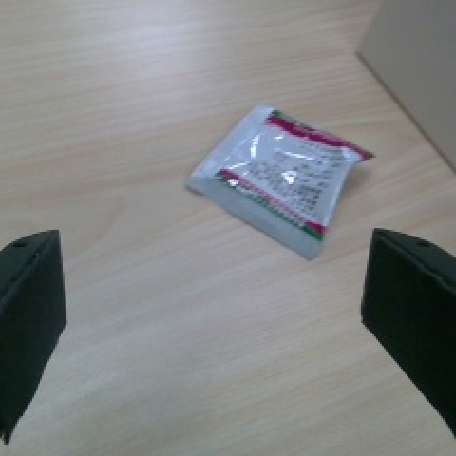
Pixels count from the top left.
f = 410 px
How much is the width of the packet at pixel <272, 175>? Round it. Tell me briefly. Just about 7 cm.
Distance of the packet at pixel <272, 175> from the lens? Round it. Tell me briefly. Depth: 20 cm.
